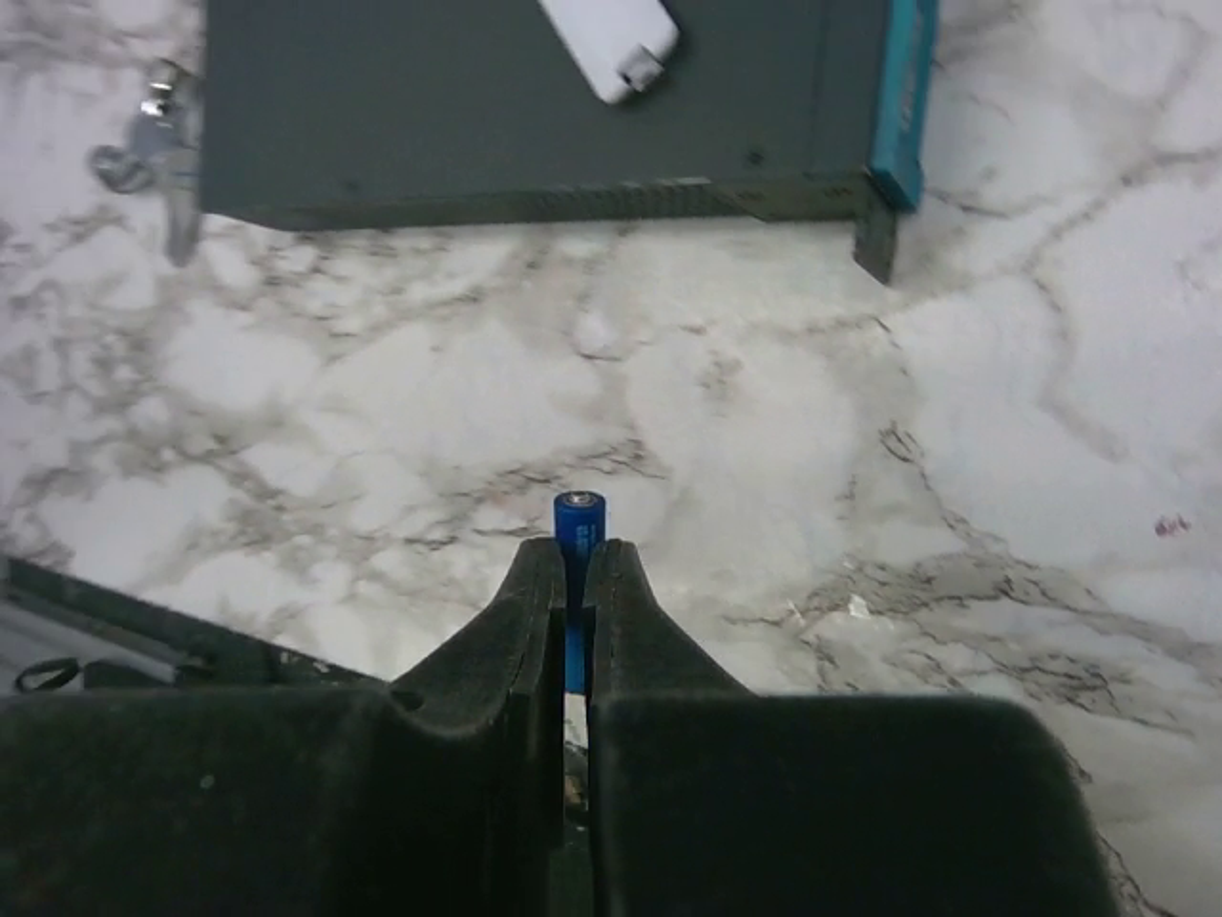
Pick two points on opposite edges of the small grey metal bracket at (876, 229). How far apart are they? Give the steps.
Actual size ≈ 2.1 cm
Edge pixels: (873, 275), (879, 191)
Apparent size = √((879 − 873)² + (275 − 191)²) = 84 px
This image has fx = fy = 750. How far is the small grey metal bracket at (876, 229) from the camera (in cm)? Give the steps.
Distance from the camera = focal length × actual size / apparent size = 750 × 2.1 / 84 = 18.8 cm
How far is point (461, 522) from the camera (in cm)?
31.1
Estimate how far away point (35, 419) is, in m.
0.507
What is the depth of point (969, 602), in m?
0.213
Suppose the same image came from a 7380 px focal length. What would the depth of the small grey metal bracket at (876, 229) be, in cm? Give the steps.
Distance from the camera = focal length × actual size / apparent size = 7380 × 2.1 / 84 = 184.5 cm
